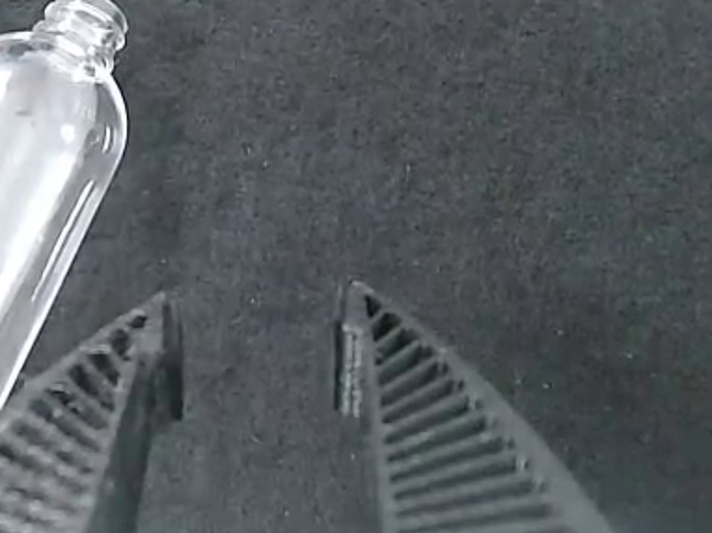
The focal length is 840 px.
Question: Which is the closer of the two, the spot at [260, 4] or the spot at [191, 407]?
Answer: spot at [191, 407]

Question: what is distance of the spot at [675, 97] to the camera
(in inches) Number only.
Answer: 8.1

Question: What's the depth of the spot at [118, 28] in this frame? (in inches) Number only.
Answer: 7.2

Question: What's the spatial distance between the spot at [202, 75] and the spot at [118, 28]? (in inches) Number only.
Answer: 1.1

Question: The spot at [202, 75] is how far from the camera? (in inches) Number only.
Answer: 8.1

